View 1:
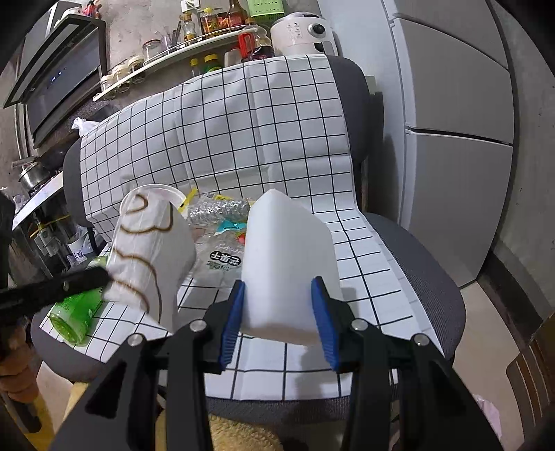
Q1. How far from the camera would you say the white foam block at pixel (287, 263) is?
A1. It's 4.5 inches away.

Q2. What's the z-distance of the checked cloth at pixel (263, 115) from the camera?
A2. 14.5 inches, roughly.

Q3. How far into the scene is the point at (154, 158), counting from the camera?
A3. Somewhere near 15.0 inches.

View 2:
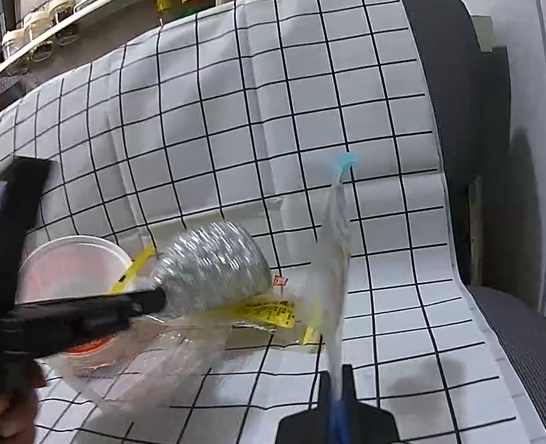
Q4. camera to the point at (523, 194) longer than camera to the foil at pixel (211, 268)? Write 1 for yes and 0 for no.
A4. 1

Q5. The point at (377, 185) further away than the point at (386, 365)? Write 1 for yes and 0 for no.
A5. 1

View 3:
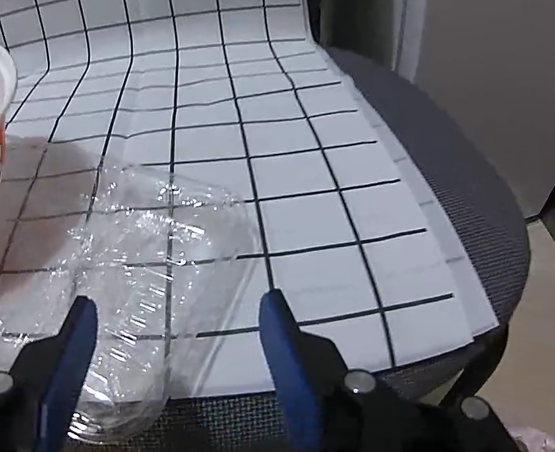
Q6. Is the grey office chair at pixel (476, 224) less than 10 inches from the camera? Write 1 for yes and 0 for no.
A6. 1

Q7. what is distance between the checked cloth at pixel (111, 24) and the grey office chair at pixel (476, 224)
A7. ~14.6 inches

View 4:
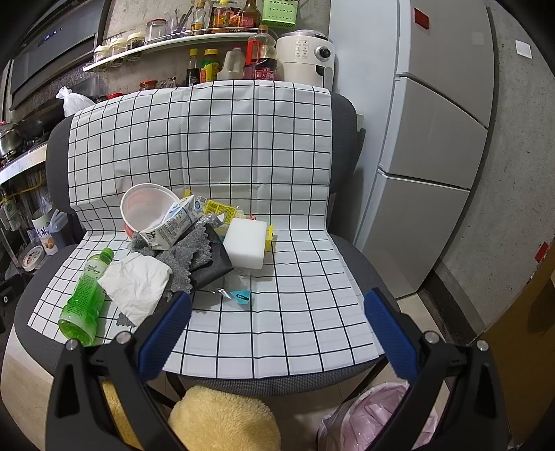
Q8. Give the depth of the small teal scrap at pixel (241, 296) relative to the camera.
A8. Maybe 11.8 inches.

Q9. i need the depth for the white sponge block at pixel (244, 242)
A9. Approximately 13.6 inches.

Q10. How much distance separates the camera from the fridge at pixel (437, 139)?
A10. Looks like 16.5 inches.

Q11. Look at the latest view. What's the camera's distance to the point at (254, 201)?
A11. Close to 19.1 inches.

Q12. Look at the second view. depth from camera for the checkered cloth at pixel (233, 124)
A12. Approximately 14.9 inches.

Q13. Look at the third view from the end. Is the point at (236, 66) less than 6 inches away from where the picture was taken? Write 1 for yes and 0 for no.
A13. 0

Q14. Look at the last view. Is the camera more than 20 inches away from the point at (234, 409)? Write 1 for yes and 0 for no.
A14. 0

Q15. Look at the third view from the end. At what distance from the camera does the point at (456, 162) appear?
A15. 13.4 inches, roughly.

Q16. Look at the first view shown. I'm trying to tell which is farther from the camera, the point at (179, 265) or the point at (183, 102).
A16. The point at (183, 102) is further.

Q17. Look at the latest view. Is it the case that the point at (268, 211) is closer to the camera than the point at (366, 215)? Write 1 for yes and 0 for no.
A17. 1

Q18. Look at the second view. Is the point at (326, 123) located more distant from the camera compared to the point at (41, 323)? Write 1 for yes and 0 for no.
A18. 1

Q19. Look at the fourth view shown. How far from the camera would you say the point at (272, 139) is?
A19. Roughly 17.0 inches from the viewpoint.

